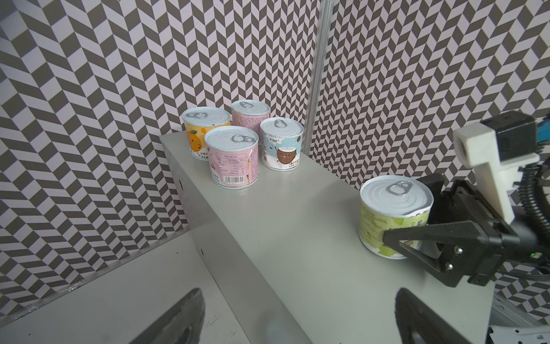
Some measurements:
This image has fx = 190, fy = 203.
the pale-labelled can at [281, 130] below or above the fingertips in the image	above
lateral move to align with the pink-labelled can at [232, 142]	0.088m to the left
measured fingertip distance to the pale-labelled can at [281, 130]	0.274m
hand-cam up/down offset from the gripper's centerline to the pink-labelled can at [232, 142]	0.018m up
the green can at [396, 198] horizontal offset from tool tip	0.115m to the right
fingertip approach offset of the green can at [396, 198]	0.127m
